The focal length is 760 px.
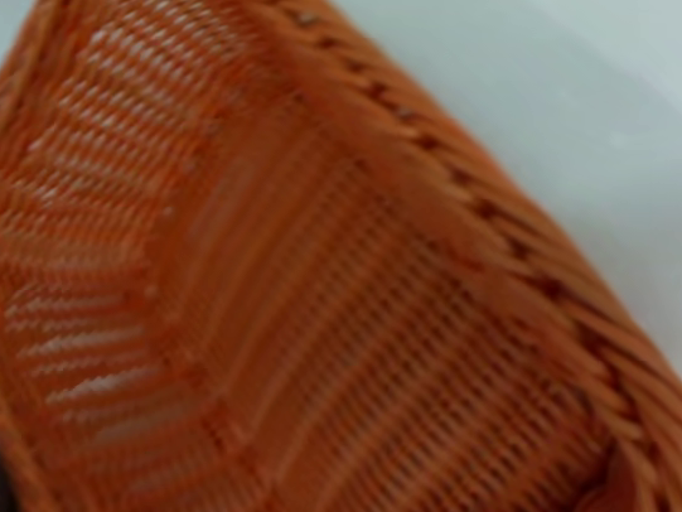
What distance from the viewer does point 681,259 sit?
0.823 ft

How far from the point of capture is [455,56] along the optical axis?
319mm

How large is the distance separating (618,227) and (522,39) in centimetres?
8.6

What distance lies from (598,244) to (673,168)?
34 millimetres

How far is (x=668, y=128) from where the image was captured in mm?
260

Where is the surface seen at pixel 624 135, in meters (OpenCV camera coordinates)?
(0.098, -0.042, 0.269)

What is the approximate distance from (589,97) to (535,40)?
34mm

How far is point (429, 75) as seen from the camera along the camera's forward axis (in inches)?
12.86

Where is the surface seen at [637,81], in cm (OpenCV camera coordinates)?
(10.2, -6.0, 26.9)

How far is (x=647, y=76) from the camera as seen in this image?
26.7 cm

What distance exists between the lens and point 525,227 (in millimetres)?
213

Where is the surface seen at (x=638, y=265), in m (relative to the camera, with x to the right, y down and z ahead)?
(0.099, 0.003, 0.259)

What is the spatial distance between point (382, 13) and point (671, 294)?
18.0 cm

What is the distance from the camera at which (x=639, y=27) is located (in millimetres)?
271

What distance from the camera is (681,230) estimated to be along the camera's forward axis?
9.93 inches

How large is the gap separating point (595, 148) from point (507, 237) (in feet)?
0.269

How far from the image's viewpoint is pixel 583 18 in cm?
28.5

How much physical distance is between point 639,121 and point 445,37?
0.094 meters
